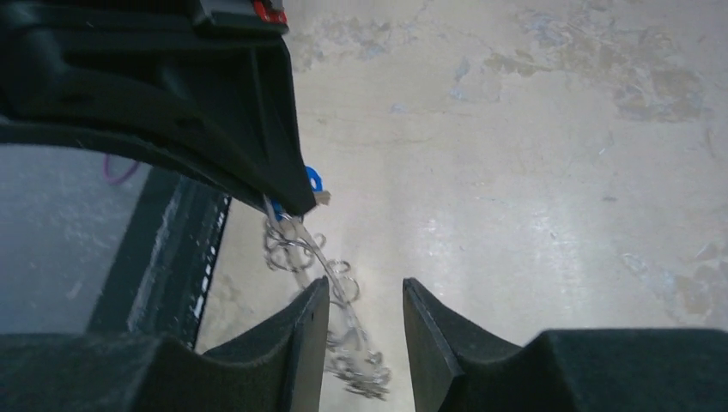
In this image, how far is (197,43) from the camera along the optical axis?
0.394 ft

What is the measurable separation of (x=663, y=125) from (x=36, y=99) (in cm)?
44.9

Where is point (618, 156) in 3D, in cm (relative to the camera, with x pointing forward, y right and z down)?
(34.5, 23.2, -5.1)

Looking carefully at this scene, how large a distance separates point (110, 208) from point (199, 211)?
0.116 meters

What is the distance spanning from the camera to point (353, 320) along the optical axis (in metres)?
0.315

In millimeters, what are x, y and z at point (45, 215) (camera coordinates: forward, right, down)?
(436, -385, 5)

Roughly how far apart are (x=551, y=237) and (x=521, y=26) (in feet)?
0.950

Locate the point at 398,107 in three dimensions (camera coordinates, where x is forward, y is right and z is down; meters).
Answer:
(0.428, 0.032, -0.119)

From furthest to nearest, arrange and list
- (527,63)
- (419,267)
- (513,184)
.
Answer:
1. (527,63)
2. (513,184)
3. (419,267)

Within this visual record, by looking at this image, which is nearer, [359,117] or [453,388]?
[453,388]

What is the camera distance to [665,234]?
302 millimetres

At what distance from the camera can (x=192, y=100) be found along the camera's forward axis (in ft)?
0.392

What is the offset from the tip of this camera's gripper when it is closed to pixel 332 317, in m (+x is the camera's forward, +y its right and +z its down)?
(0.171, -0.031, 0.065)

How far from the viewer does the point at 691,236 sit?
11.70 inches

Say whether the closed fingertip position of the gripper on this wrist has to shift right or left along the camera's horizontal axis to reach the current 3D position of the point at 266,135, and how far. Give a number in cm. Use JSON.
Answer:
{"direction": "left", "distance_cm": 4.2}

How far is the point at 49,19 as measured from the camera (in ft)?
0.275

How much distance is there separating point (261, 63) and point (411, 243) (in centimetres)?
21.7

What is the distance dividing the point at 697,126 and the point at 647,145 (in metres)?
0.050

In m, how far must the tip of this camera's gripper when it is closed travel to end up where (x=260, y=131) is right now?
0.075

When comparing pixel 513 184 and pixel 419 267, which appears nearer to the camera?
pixel 419 267

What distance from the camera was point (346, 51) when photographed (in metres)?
0.496

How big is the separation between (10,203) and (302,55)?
1.349 feet

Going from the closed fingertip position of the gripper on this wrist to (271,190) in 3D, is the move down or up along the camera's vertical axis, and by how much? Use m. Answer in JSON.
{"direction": "up", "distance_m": 0.035}

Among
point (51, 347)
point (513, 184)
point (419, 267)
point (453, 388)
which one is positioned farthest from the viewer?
point (513, 184)

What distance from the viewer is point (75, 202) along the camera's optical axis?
1.434ft

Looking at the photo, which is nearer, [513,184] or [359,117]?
[513,184]

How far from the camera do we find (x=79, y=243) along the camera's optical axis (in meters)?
0.404
